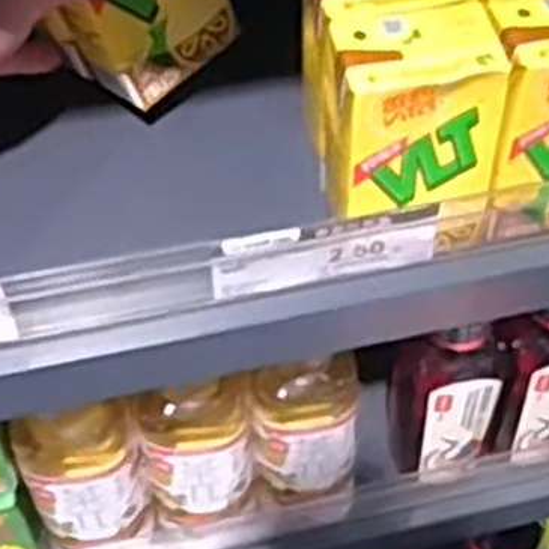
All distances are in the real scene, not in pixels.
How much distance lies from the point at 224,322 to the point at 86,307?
0.061m

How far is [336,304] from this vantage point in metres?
0.506

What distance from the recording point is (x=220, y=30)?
1.751ft

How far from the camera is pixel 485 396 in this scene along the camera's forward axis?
64.1 cm

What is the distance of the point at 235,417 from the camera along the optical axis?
0.622 metres

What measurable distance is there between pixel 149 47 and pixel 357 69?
0.133 metres

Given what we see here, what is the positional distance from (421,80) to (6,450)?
30.6 cm

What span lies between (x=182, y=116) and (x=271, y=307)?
5.33 inches

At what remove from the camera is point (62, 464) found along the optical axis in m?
0.606

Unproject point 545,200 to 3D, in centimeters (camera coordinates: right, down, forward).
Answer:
(12.2, -3.3, 48.9)

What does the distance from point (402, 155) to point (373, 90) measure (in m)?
0.039

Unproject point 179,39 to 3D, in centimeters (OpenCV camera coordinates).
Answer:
(-4.3, -10.8, 52.4)

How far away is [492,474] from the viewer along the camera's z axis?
2.332ft

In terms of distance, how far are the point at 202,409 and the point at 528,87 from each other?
274 millimetres

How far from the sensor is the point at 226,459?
0.626m

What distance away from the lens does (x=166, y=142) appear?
565mm

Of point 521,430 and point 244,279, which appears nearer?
point 244,279

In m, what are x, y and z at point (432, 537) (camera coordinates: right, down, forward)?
(0.111, 0.185, 0.759)

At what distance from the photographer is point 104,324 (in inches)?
18.95
